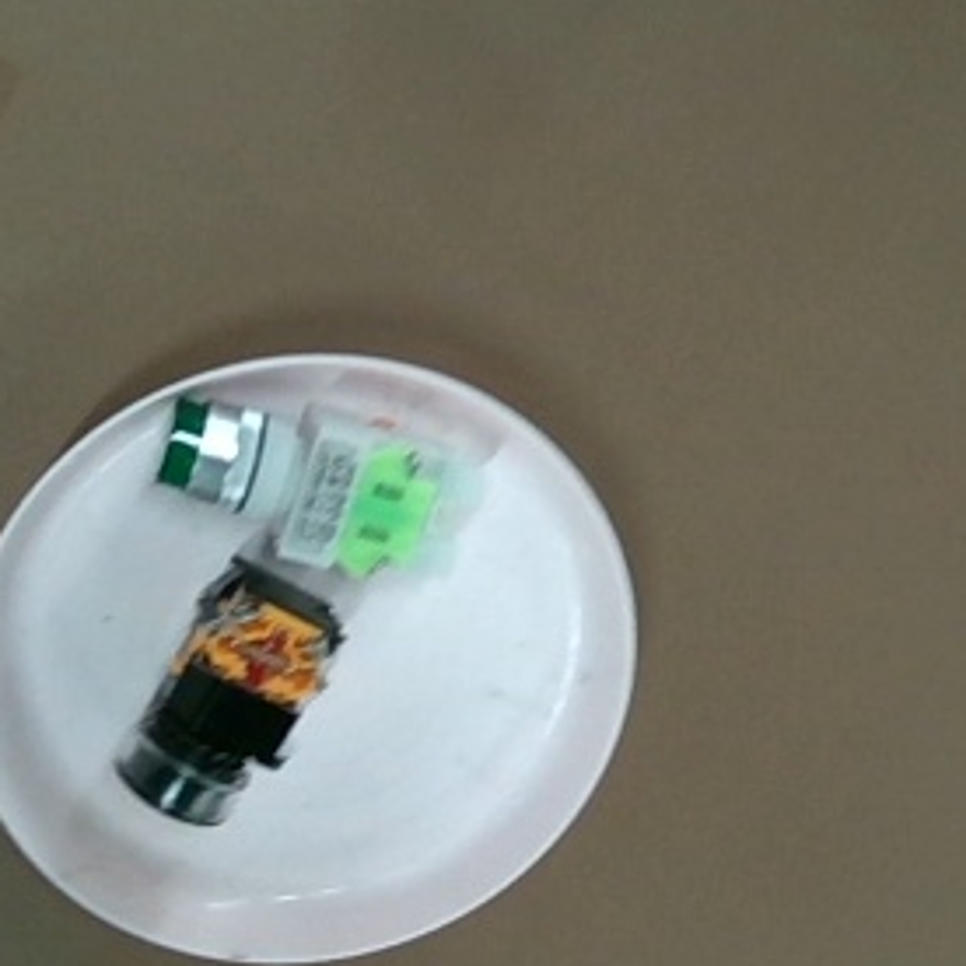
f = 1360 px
Depth estimate for the plate @ [442, 750], please.
A) 41.3 cm
B) 86.4 cm
C) 59.8 cm
D) 28.6 cm
Answer: A
Say the depth of the switch @ [229, 698].
A) 35.9 cm
B) 76.8 cm
C) 52.5 cm
Answer: A
I'd like to know the width of the switch @ [229, 698].
A) 2.0 cm
B) 3.6 cm
Answer: B
